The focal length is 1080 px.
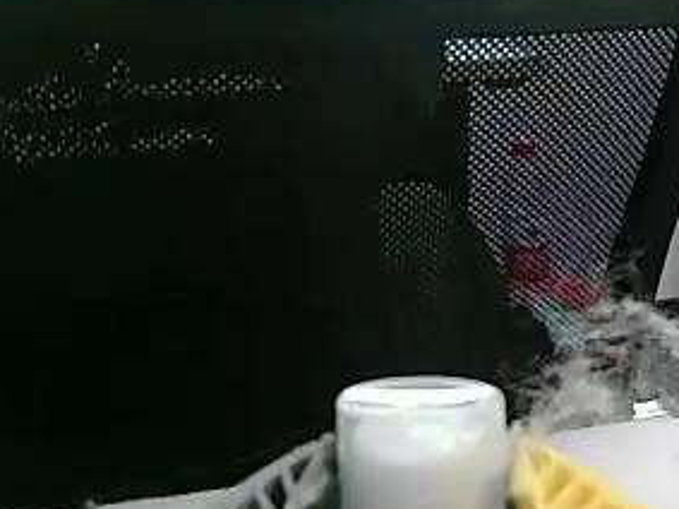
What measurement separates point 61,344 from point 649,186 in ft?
1.048

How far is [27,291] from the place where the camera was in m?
0.549

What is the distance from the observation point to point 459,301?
0.588 metres

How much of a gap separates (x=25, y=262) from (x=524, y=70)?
25.6 centimetres

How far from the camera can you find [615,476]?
40.8 centimetres

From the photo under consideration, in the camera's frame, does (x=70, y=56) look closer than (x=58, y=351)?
Yes

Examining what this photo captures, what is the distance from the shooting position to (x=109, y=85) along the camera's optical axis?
1.569 ft

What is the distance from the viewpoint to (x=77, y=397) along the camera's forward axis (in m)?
0.589

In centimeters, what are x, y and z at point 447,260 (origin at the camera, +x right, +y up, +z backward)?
(5.7, -0.3, -57.3)

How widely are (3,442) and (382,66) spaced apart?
0.964ft

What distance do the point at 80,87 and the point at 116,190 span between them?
2.28 inches

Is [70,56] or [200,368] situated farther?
[200,368]

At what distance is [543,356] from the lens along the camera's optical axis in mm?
622

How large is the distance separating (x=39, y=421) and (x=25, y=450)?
0.85 inches

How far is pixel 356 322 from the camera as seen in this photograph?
0.584m

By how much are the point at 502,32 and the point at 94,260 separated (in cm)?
22.4

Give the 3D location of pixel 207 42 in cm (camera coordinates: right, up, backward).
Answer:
(-5.6, 9.0, -46.8)

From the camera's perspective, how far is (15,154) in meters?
0.499

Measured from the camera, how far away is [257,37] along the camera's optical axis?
0.469 m

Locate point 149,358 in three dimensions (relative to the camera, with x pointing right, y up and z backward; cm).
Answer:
(-9.8, -5.4, -57.9)
